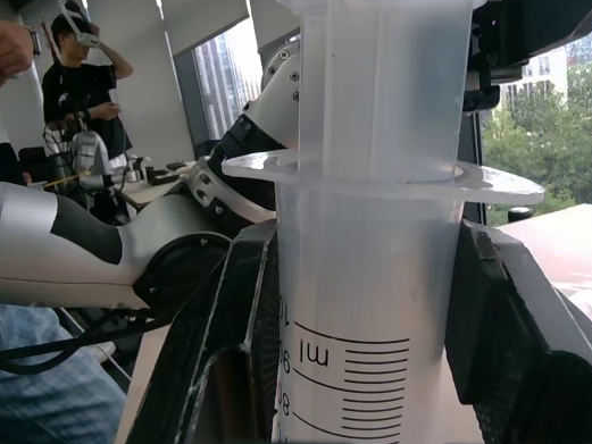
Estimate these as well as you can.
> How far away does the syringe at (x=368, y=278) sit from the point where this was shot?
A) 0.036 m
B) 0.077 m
B)
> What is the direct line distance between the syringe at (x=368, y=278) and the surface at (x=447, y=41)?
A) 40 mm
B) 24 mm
A)
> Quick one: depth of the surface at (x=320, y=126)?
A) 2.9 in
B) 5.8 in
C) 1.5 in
A)
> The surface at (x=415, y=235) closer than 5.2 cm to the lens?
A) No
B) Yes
A)
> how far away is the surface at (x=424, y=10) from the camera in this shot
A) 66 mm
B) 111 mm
A)
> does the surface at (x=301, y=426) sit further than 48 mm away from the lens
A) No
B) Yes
B)
